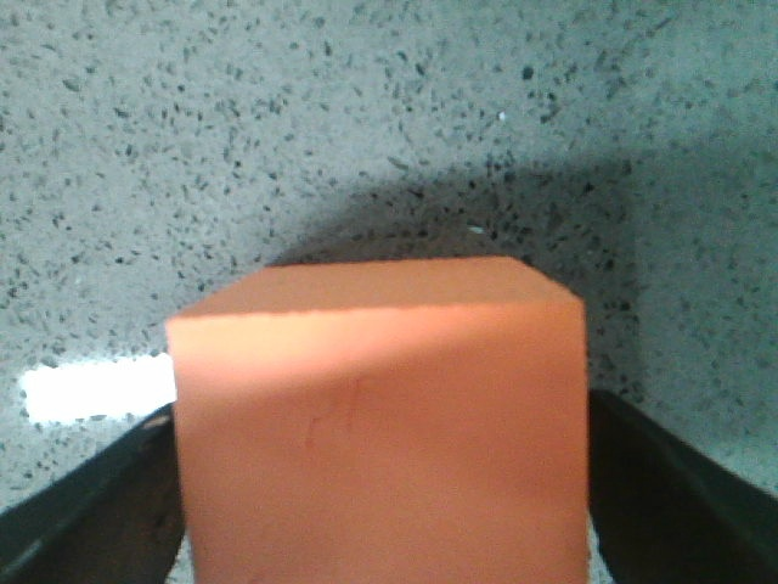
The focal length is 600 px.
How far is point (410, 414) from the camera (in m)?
0.088
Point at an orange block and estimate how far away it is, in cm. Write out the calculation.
Pixel: (382, 414)
Edges: (176, 420), (585, 420)
Apparent span = 585 - 176 = 409 px
Physical span ~ 6.0 cm
Distance = focal length * physical span / apparent span = 600 * 6.0 / 409 = 8.8 cm
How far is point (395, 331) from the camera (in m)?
0.087
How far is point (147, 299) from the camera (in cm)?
14.8
